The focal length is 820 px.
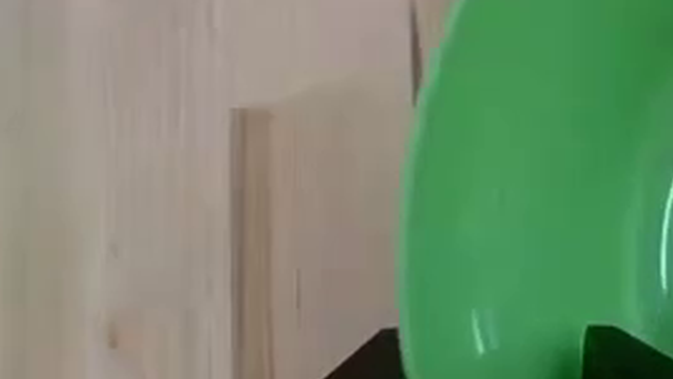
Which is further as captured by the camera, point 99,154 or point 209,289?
point 99,154

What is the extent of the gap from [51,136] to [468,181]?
132mm

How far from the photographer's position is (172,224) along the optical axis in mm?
181

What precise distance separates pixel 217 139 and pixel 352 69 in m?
0.035

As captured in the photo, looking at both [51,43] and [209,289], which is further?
[51,43]

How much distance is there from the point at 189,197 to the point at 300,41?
0.041 m

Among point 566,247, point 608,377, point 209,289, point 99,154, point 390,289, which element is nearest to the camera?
point 608,377

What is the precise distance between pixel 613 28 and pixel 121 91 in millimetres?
121

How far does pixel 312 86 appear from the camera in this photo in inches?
6.40

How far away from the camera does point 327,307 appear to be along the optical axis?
15.5 cm

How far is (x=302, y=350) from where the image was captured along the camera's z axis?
157mm

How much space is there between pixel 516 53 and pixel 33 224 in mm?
141

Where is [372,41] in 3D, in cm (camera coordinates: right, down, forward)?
(0.7, -2.8, 15.6)

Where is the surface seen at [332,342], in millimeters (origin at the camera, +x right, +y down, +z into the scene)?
(0, 29, 154)

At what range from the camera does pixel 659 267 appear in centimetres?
11.5

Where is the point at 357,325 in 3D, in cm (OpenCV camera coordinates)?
(0.4, 2.5, 15.1)

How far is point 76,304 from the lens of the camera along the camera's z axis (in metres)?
0.195

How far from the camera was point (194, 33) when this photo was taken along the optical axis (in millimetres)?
183

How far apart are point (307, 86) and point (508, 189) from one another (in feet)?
0.214

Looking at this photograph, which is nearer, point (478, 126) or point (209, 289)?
point (478, 126)

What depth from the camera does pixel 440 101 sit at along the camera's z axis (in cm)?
10.3

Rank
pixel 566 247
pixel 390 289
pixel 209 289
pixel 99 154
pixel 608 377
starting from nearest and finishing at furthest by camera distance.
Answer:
pixel 608 377 < pixel 566 247 < pixel 390 289 < pixel 209 289 < pixel 99 154

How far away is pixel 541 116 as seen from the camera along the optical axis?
109 mm
